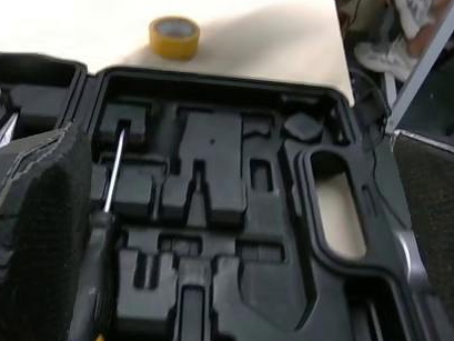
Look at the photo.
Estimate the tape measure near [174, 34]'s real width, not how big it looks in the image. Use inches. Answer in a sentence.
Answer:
The tape measure near [174, 34] is approximately 1.7 inches in width.
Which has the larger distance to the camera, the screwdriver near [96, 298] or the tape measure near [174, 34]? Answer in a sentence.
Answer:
Between the screwdriver near [96, 298] and the tape measure near [174, 34], the more distant from the lens is the tape measure.
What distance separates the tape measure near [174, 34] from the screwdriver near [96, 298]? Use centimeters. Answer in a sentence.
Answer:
The 3D distance between the tape measure near [174, 34] and the screwdriver near [96, 298] comes to 24.4 centimeters.
